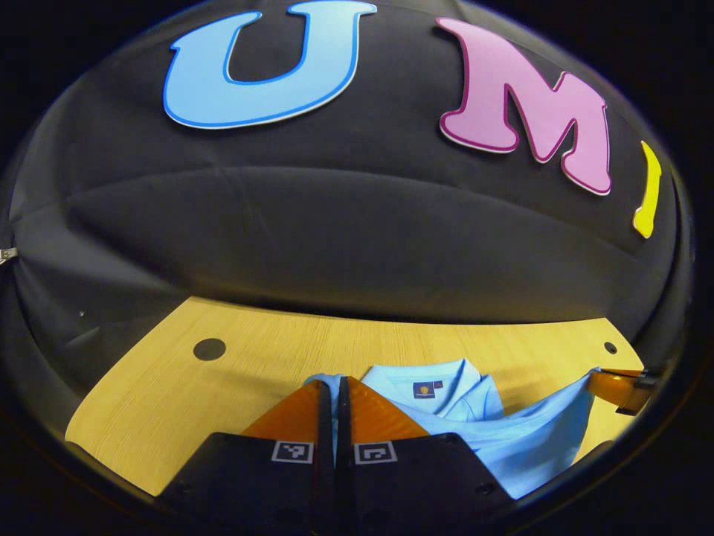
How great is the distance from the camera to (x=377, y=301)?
0.369 meters

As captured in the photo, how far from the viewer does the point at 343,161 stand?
9.50 inches

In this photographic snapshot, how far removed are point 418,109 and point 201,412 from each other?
47.2cm

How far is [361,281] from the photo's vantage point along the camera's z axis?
0.343 metres

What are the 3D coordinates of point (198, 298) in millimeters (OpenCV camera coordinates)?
(-328, 71, 414)

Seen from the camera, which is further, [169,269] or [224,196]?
[169,269]

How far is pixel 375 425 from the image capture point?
0.082m

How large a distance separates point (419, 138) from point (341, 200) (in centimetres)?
12.4

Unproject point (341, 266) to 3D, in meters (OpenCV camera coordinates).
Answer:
(-0.022, -0.003, 0.327)

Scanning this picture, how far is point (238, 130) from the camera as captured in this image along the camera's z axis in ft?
0.709

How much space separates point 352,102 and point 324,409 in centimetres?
30.1

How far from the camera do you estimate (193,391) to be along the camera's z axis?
0.711 ft

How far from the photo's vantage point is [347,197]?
266mm

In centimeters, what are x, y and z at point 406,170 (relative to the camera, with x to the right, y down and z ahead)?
(5.8, -12.5, 24.5)

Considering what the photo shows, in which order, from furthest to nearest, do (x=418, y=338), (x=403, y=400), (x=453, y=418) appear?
1. (x=418, y=338)
2. (x=403, y=400)
3. (x=453, y=418)

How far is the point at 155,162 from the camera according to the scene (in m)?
0.214

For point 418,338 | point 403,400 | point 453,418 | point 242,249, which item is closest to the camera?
point 453,418

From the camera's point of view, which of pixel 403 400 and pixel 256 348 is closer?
pixel 403 400

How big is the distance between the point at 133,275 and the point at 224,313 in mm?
227

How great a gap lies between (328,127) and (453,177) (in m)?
0.155

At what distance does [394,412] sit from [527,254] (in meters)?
0.331

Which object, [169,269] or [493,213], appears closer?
[493,213]

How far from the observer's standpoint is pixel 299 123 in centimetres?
21.4
